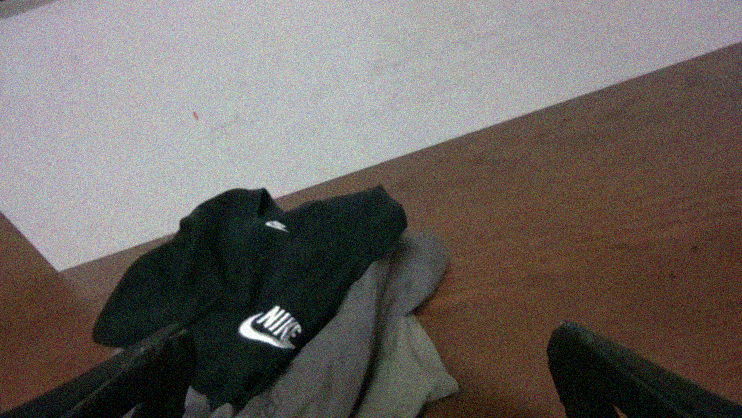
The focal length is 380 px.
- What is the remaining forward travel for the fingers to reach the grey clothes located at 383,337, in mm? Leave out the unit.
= 135
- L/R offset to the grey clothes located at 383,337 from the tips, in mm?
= right by 7
